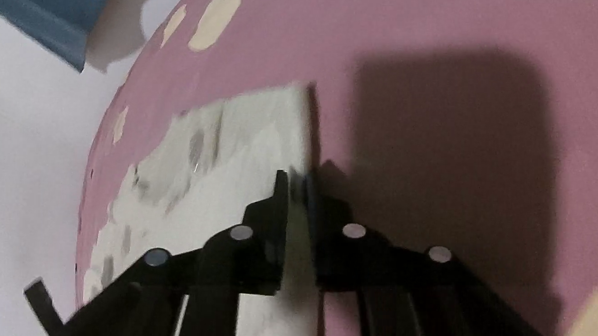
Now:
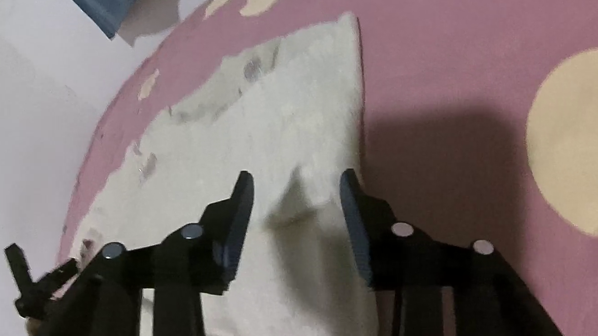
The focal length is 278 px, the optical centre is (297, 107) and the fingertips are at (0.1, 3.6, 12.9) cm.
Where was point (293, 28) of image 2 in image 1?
[239, 84]
